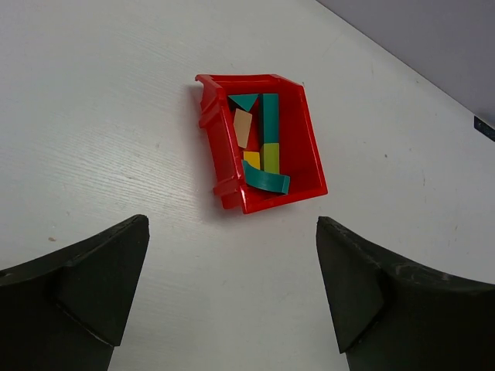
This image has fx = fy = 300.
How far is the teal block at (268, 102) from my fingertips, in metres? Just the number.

0.294

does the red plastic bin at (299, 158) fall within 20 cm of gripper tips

No

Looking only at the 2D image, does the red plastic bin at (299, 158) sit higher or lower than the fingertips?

Higher

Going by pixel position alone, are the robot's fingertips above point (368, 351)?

Yes

